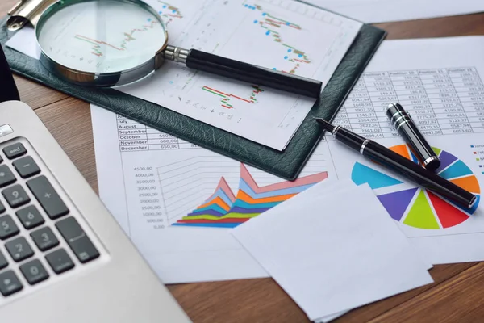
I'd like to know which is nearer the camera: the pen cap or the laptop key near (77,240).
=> the laptop key
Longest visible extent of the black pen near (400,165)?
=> 12.1 centimetres
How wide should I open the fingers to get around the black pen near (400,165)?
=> 1.0 centimetres
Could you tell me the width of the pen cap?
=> 1.2 centimetres
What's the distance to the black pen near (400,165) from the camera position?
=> 59.6 centimetres
